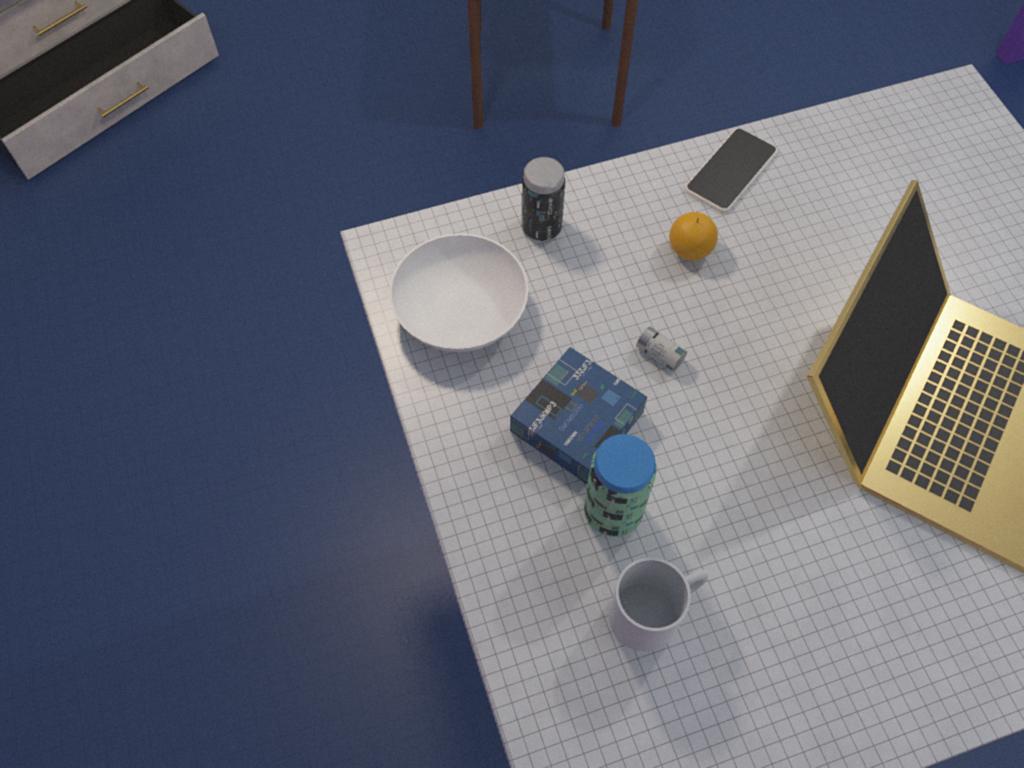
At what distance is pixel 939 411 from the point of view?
1266mm

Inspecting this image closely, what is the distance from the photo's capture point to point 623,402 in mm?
1235

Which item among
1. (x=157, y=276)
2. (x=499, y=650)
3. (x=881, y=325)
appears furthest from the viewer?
(x=157, y=276)

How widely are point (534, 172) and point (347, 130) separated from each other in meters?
1.491

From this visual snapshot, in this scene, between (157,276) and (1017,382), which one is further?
(157,276)

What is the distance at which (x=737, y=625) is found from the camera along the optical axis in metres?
1.144

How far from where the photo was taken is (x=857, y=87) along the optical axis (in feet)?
9.021

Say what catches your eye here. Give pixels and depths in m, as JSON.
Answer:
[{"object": "jar", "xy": [543, 198], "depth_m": 1.324}, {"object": "battery", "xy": [661, 348], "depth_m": 1.291}]

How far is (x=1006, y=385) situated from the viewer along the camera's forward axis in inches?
50.62

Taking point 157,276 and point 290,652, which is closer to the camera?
point 290,652

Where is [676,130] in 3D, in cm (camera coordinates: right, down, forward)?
(45.2, -69.6, 267.2)

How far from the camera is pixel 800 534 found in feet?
3.932

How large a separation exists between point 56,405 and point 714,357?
5.363 ft

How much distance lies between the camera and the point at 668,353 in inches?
50.68

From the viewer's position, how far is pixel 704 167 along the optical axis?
1.470 meters

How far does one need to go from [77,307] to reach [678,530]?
1783 mm

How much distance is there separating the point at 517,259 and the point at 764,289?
353mm

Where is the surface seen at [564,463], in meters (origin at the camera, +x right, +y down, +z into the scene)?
(0.066, 0.100, 1.226)
